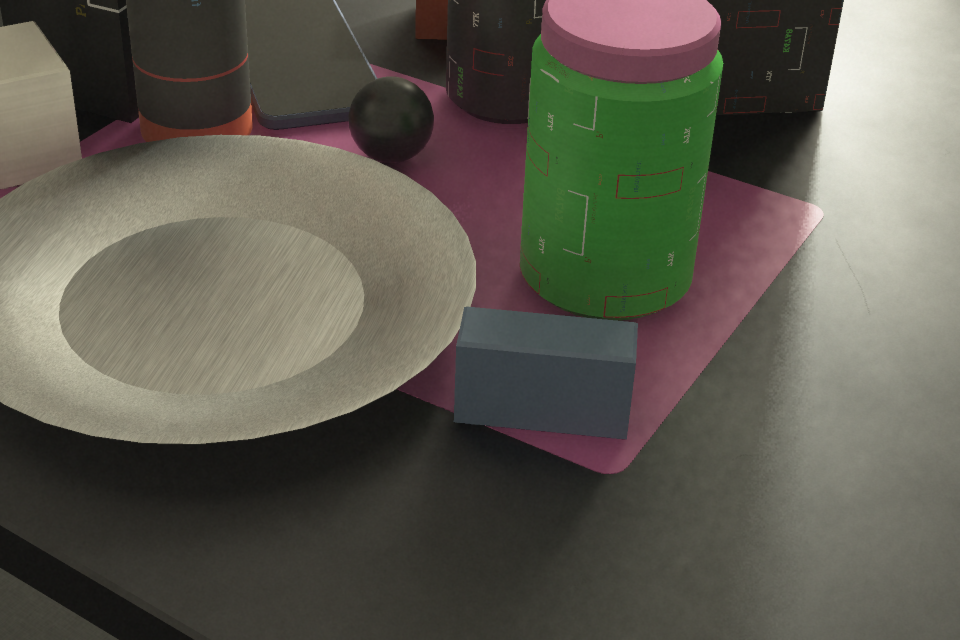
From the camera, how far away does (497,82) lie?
0.789m

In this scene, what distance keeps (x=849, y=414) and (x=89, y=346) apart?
0.315 m

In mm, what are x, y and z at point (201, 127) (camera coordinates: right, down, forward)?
(-139, -96, 764)

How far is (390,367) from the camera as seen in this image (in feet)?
2.016

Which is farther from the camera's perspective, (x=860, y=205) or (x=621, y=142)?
(x=860, y=205)

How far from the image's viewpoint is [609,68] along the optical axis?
59.8cm

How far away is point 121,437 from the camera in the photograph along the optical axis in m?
0.569

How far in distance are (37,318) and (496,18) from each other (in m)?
0.274

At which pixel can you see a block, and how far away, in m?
(545, 372), 0.592 m

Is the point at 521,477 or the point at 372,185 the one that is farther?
the point at 372,185

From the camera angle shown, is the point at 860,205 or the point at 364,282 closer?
the point at 364,282

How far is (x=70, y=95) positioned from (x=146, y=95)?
4.3cm

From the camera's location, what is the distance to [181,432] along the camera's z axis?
1.889ft

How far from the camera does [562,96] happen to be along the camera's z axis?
61.3cm

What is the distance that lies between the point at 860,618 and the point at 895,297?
203 mm

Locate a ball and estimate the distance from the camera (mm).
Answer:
(391, 119), 744 mm

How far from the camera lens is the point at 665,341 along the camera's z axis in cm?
66.2

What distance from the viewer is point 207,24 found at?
0.734 m

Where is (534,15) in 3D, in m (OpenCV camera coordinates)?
(0.027, -0.153, 0.768)
